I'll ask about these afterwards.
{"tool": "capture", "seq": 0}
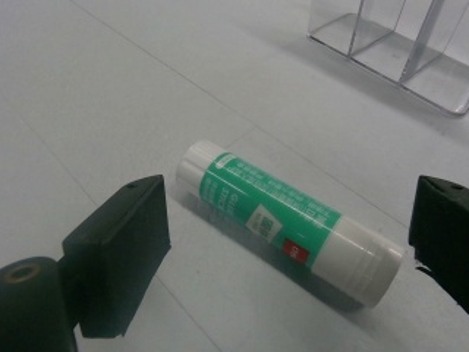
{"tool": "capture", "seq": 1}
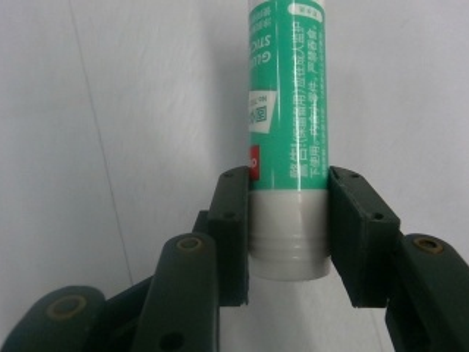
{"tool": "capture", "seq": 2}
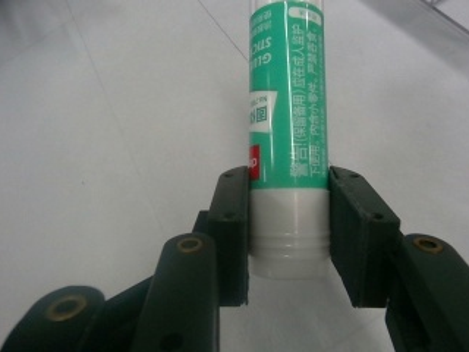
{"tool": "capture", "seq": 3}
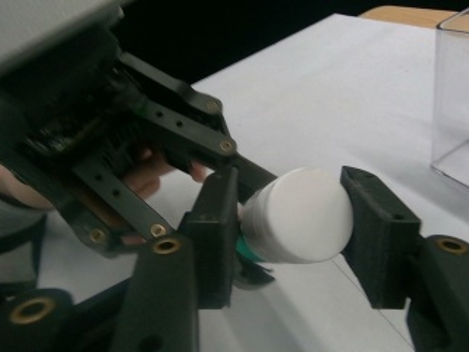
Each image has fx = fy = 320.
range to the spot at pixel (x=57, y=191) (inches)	5.3
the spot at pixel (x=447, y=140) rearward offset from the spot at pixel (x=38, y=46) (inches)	3.1
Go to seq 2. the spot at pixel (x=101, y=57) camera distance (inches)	9.8
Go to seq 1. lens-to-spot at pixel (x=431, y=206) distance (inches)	5.6
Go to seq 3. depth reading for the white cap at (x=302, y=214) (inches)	3.3
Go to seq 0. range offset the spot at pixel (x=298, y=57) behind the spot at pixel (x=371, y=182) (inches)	2.9
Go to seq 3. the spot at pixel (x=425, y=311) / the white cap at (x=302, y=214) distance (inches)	1.4
